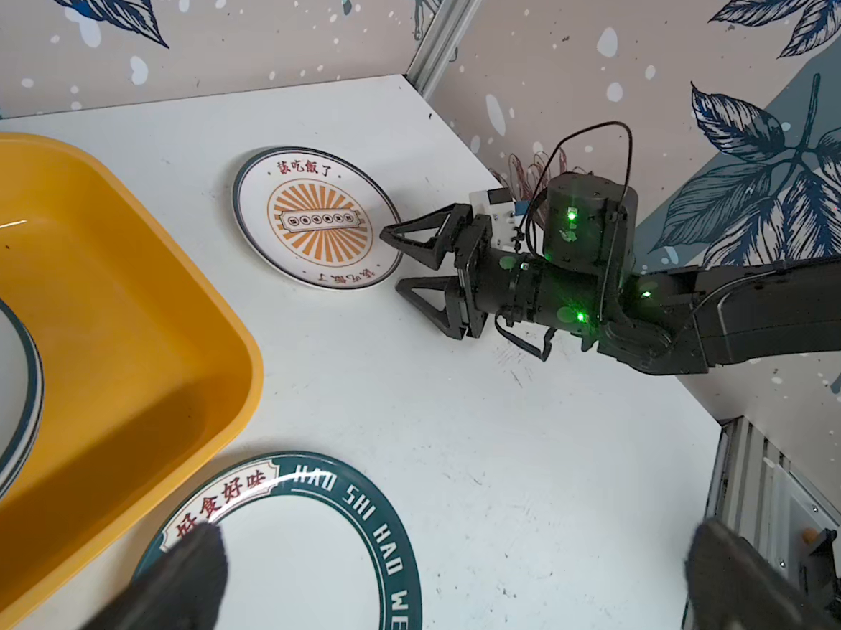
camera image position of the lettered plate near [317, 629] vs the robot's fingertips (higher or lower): lower
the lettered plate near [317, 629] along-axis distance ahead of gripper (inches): 4.7
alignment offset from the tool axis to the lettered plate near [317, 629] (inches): left 3.4, then down 9.7
